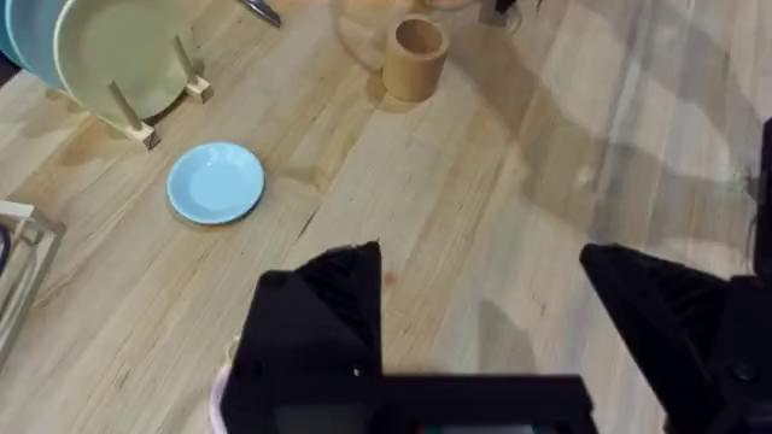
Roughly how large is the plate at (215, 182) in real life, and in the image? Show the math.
Actual span ≈ 7.7 cm
Edge pixels: (168, 183), (263, 183)
Apparent span = 263 - 168 = 95 px
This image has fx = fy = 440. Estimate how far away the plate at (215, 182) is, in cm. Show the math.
Distance from the camera = focal length × actual span / apparent span = 440 × 7.7 / 95 = 35.7 cm
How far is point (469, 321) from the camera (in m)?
0.35
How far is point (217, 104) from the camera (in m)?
0.41
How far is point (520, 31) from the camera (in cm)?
50.1
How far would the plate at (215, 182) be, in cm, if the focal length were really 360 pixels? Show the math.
Distance from the camera = focal length × actual span / apparent span = 360 × 7.7 / 95 = 29.2 cm
